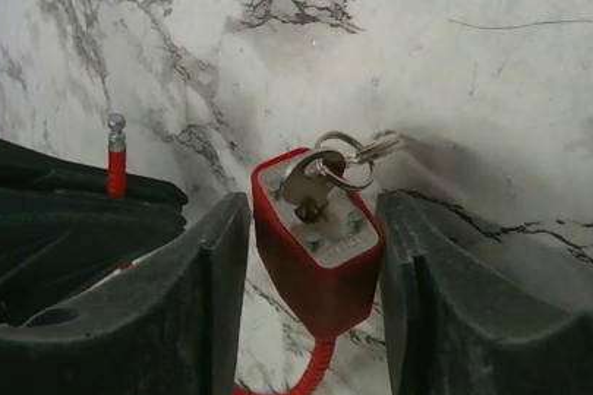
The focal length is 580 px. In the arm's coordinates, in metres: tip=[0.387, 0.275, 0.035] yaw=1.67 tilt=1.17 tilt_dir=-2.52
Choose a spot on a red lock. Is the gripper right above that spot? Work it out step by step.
Red lock: at (324, 264)
Spot straight below the gripper: (314, 202)
Offset right in the picture: about 0.021 m
Offset up in the picture: about -0.011 m
Picture right, in the arm's axes = (cos(yaw), sin(yaw)) = (cos(1.67), sin(1.67)) = (-0.099, 0.995)
Picture up, in the arm's axes = (-sin(yaw), cos(yaw)) = (-0.995, -0.099)
Move = offset right * picture right + offset up * picture up = 0.021 * (-0.099, 0.995) + (-0.011) * (-0.995, -0.099) = (0.009, 0.022) m
Goal = tip + move = (0.387, 0.275) + (0.009, 0.022) = (0.396, 0.297) m
Length of the move = sqrt(0.009^2 + 0.022^2) = 0.024 m
Lined up (within 0.02 m)? 0.024 >= 0.02, so no
